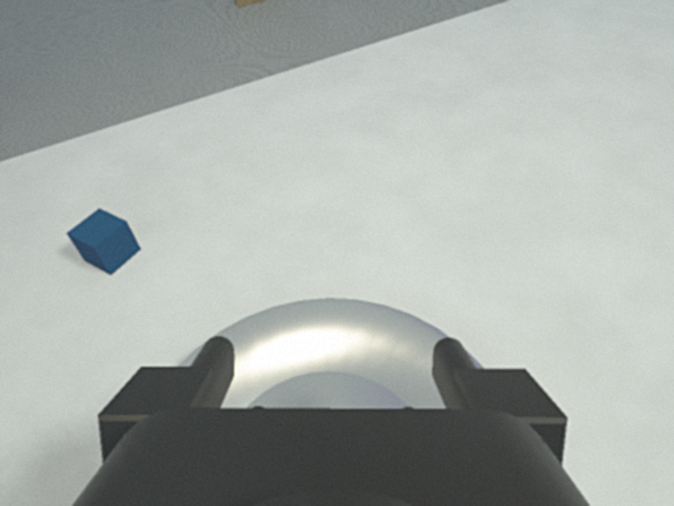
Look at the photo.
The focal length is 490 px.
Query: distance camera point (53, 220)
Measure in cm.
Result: 36.3
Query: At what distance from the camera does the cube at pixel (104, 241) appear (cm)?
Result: 30.9
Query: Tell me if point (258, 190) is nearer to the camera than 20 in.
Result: Yep
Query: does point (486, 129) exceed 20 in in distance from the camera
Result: Nope
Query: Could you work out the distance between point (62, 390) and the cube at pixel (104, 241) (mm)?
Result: 91
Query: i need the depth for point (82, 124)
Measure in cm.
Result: 205.5
